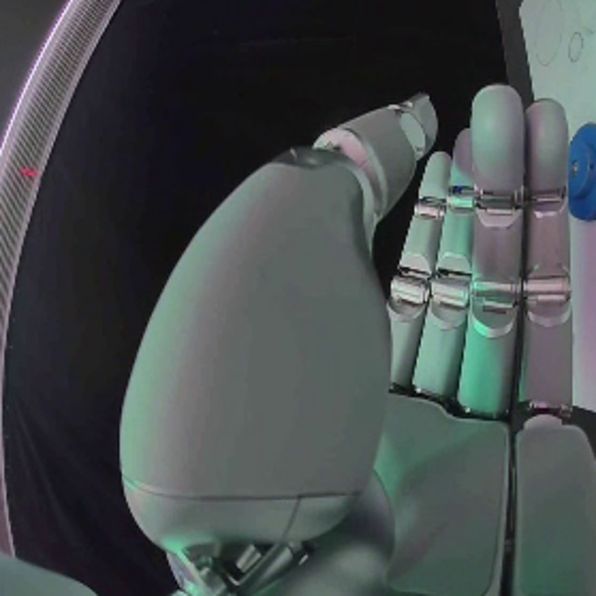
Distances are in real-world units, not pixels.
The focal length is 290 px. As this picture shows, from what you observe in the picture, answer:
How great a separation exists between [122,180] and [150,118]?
17.9 cm

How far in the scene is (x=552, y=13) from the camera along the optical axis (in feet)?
0.467

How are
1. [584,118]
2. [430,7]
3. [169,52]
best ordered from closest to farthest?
[584,118], [430,7], [169,52]

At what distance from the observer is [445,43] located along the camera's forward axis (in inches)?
21.56

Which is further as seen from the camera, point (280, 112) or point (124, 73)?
point (124, 73)

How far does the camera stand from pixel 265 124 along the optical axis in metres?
0.680

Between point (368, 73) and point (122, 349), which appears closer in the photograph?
point (368, 73)

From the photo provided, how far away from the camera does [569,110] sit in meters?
0.147

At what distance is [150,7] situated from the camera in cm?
84.0

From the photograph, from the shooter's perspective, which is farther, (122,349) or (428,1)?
(122,349)

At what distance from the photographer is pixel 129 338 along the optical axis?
78.7 cm

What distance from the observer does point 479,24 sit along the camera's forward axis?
0.516m

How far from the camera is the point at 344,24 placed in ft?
2.036

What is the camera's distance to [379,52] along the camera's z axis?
0.598 meters

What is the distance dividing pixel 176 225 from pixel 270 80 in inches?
15.87

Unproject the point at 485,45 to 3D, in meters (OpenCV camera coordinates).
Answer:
(0.485, -0.522, 0.516)

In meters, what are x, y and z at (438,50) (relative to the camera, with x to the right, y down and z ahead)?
(0.350, -0.503, 0.554)

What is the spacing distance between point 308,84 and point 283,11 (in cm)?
24.6

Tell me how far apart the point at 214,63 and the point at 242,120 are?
0.702 ft

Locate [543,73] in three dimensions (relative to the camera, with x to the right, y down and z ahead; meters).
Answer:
(0.247, -0.174, 0.179)

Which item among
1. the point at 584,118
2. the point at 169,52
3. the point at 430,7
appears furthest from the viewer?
the point at 169,52

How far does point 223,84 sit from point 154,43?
0.401 m

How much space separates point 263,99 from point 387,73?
331 millimetres
